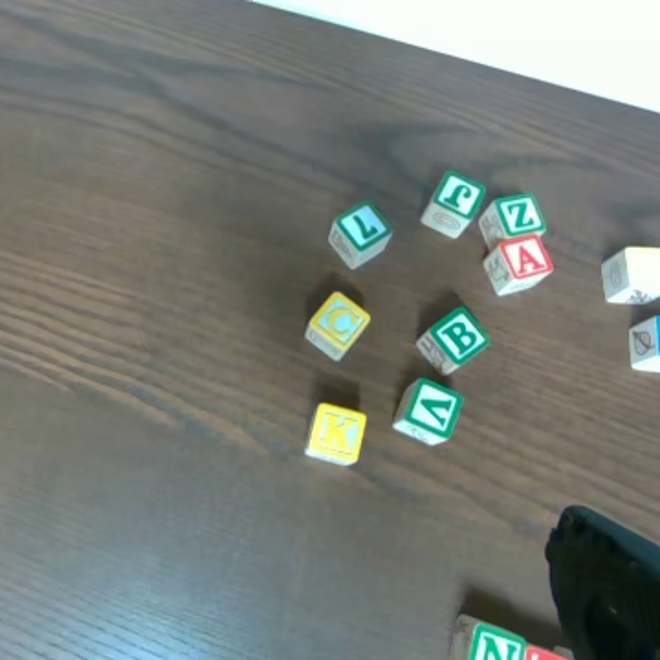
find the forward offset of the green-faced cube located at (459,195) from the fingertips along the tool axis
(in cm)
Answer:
roughly 34.1 cm
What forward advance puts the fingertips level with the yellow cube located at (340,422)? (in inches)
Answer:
roughly 9.1 in
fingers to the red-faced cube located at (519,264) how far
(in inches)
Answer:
roughly 14.1 in
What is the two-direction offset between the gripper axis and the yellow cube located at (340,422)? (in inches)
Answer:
2.0 in to the right, 5.4 in down
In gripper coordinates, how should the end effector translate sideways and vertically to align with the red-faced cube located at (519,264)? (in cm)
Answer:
17.5 cm to the right, 6.3 cm down
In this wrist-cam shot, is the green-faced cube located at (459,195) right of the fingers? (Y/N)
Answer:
Y
